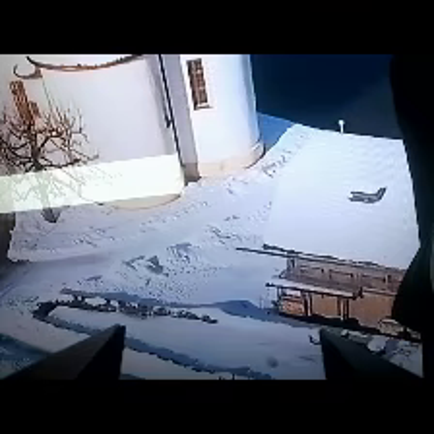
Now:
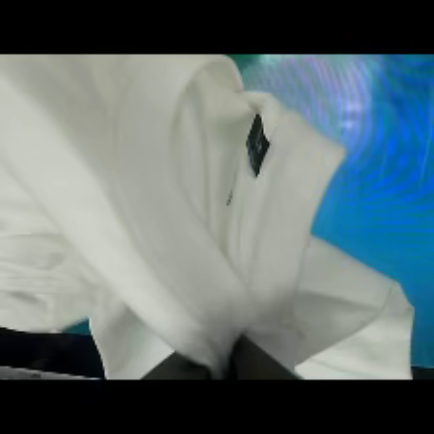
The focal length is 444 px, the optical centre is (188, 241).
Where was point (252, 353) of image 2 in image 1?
on the gripper
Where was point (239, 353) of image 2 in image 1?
on the gripper
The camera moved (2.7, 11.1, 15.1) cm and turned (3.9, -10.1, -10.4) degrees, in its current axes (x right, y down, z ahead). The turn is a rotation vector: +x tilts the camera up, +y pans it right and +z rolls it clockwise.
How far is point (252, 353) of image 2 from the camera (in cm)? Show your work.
Same point in image 1: it moves with the camera, so can't triangulate
Depth: about 13.4 cm
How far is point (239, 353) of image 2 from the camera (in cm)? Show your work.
Same point in image 1: it moves with the camera, so can't triangulate
Depth: about 13.5 cm
